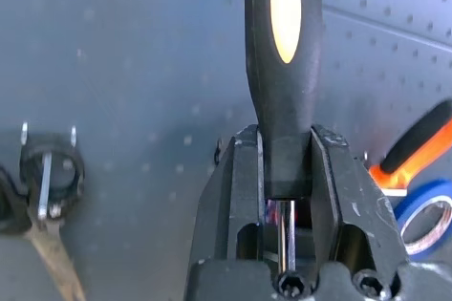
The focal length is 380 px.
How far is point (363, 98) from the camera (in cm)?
31.3
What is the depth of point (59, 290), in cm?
26.1
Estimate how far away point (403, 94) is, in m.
0.330
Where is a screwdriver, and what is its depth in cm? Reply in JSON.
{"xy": [282, 40], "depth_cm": 11.5}
